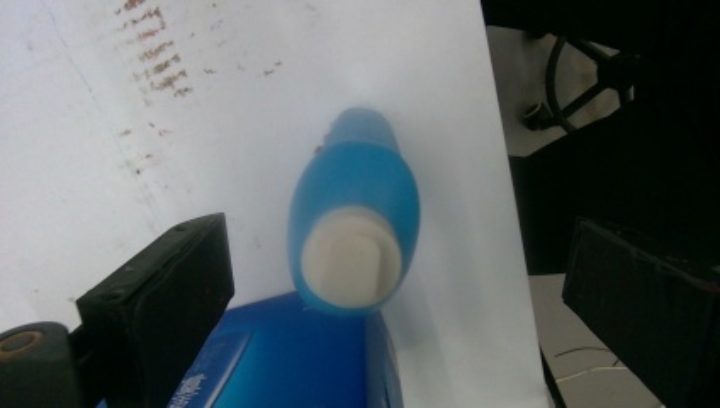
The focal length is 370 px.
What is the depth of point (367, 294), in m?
0.120
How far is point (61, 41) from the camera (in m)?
0.271
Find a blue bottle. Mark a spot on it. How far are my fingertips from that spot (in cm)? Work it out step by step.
Where the fingertips would meet: at (391, 229), depth ≈ 11.4 cm
Blue bottle: at (355, 201), depth ≈ 12.3 cm
Ahead = object depth − fingertip depth = 12.3 − 11.4 = 0.9 cm
Right of the fingertips ≈ -1.1 cm
Down from the fingertips ≈ -0.9 cm
Straight-line distance = √(ahead² + right² + down²) = √(0.9² + (-1.1)² + (-0.9)²) = 1.7 cm
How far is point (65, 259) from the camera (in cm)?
32.7
